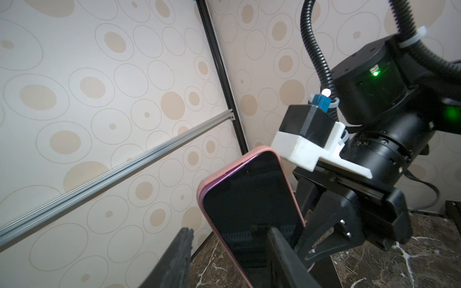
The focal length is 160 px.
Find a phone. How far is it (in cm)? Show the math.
Position in the image: (245, 196)
Opposite edges: (219, 239), (293, 194)
Apparent size = sqrt((293 - 219)**2 + (239 - 194)**2) = 87 px
True size ~ 7.4 cm
Distance from the camera = focal length * true size / apparent size = 160 * 7.4 / 87 = 13.6 cm
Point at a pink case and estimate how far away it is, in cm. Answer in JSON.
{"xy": [215, 178], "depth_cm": 12.4}
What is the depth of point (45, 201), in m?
0.400
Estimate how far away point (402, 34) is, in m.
0.149
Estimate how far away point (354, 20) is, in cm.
48.6
